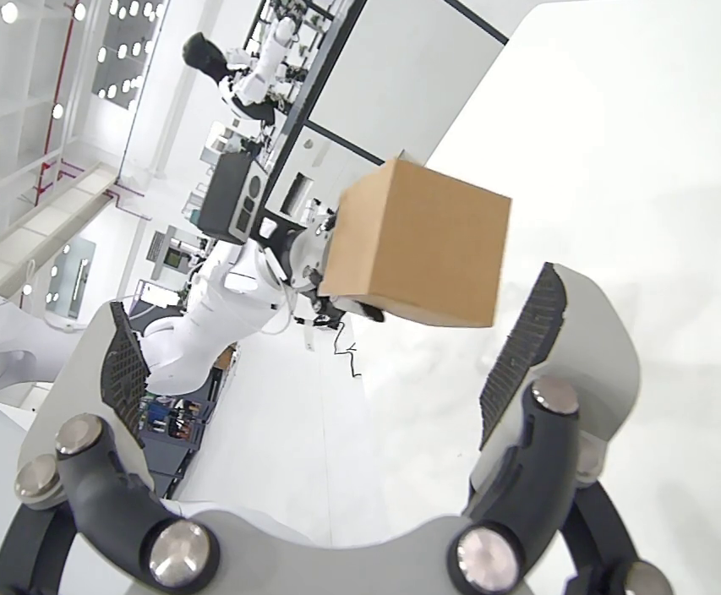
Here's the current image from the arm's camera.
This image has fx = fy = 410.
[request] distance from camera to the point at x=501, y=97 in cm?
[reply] The camera sees the point at x=501, y=97 at a depth of 59.1 centimeters.
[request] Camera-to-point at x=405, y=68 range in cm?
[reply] The estimated depth of the point at x=405, y=68 from the camera is 86.2 centimeters.
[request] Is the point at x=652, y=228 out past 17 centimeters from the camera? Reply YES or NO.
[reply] YES
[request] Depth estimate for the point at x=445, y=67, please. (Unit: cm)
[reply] By my estimate, the point at x=445, y=67 is 87.2 centimeters from the camera.
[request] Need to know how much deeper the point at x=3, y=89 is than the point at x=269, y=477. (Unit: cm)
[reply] Taking the point at x=269, y=477 as the reference, the point at x=3, y=89 is farther away by 164.1 centimeters.
